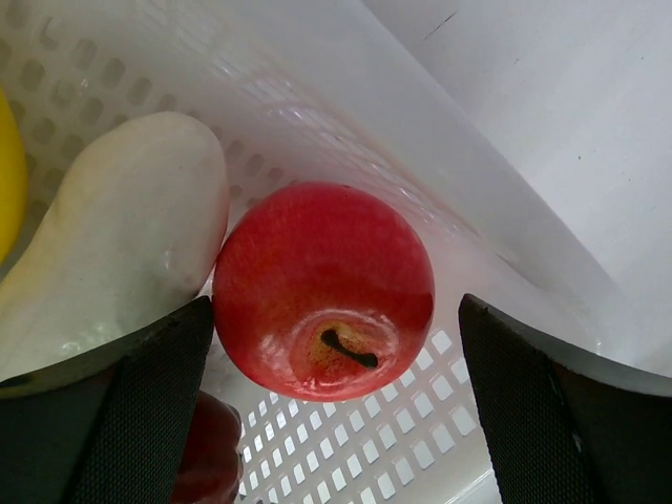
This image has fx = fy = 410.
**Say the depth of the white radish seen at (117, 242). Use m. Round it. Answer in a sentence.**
It's roughly 0.12 metres from the lens.

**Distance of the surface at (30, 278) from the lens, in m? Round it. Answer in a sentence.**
The depth is 0.12 metres.

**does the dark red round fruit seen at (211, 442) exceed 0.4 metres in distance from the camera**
nope

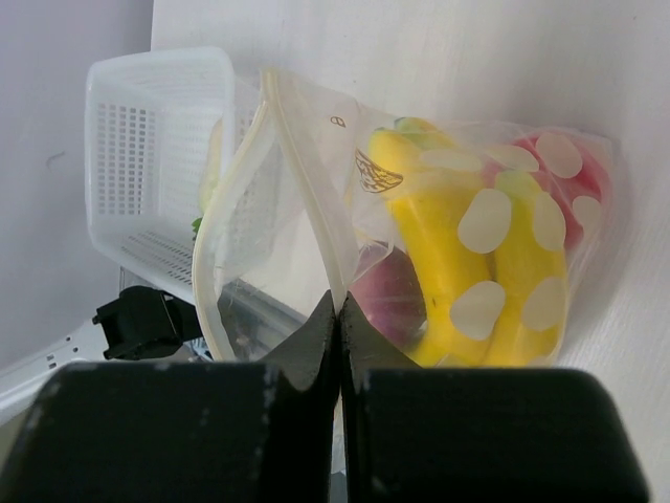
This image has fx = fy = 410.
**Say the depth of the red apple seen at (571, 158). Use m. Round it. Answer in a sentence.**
It's roughly 0.24 metres from the lens.

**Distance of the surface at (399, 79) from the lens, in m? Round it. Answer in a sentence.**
The depth is 0.37 metres.

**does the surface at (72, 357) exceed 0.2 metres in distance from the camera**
yep

